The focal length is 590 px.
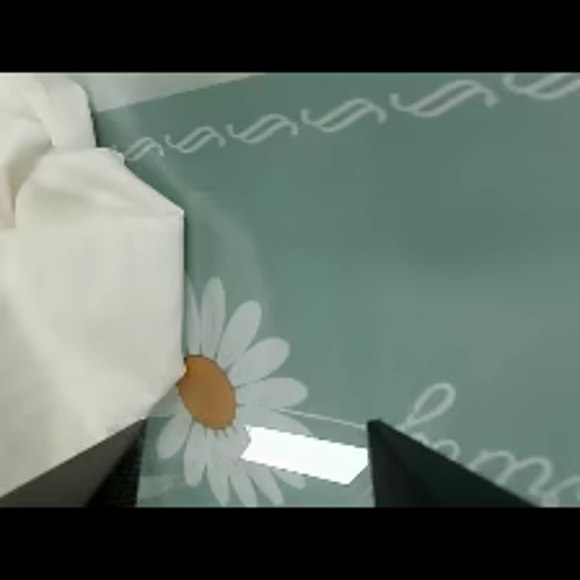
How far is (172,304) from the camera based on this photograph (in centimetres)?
28.8

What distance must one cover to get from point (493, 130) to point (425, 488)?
0.369 feet

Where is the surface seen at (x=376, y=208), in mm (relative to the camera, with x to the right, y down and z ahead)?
(46, -42, 216)

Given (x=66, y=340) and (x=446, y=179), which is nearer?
(x=446, y=179)

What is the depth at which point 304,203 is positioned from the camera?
9.23 inches

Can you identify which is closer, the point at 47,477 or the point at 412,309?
the point at 47,477

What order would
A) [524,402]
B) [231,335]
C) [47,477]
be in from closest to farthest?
[47,477] < [524,402] < [231,335]

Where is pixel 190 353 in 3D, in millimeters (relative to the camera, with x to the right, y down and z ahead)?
(-31, 16, 304)

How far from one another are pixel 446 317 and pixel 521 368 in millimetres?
30

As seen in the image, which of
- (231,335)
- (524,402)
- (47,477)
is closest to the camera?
(47,477)

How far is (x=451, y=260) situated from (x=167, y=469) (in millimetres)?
214

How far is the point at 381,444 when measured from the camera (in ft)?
0.591

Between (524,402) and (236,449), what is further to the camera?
(236,449)

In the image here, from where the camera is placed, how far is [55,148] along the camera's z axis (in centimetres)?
30.2

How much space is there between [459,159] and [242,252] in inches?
4.01

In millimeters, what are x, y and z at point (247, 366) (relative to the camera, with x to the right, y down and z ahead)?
(-2, 21, 281)

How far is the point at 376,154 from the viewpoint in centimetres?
21.0

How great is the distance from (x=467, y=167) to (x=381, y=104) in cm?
3.7

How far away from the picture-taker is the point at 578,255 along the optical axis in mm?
181

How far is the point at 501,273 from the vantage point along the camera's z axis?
196 mm

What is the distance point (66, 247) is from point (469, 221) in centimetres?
20.9

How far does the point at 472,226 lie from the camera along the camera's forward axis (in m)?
0.198

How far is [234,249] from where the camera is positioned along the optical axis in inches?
10.42
